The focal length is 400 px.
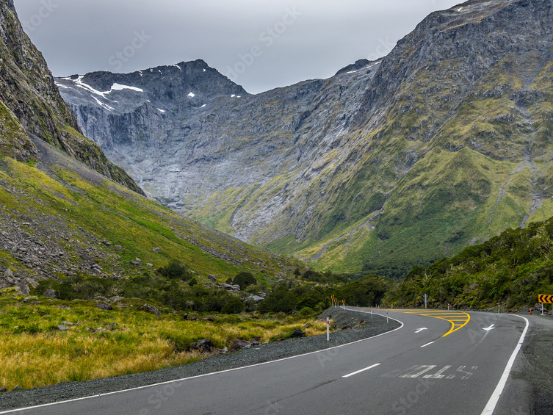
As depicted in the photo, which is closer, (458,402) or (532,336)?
(458,402)

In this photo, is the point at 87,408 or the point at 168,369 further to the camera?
the point at 168,369

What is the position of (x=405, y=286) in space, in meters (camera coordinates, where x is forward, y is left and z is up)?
(69.31, -22.59, -13.80)

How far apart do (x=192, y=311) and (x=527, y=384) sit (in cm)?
4447

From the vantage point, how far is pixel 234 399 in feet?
31.4

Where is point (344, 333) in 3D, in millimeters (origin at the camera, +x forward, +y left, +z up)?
(25192, -4310, -7835)

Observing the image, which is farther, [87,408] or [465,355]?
[465,355]

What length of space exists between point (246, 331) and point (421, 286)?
144 ft

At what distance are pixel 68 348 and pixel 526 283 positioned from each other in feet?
121

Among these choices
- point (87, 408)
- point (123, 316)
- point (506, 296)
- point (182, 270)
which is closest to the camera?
point (87, 408)

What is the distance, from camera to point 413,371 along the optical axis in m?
11.6

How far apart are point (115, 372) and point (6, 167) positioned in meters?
82.1

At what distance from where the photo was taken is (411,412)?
7.75 m

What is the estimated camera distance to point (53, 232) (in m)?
69.8

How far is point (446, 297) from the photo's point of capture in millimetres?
50543

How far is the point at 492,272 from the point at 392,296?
29043 millimetres

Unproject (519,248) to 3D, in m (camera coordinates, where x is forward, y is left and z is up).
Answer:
(43.77, -27.30, -4.62)

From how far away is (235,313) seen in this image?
1953 inches

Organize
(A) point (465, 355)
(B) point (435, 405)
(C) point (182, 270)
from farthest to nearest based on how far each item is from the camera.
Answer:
(C) point (182, 270)
(A) point (465, 355)
(B) point (435, 405)

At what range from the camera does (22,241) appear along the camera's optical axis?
61239 mm

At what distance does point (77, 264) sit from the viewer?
6543cm

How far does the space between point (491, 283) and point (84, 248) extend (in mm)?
63222

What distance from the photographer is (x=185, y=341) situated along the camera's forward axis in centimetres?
2126
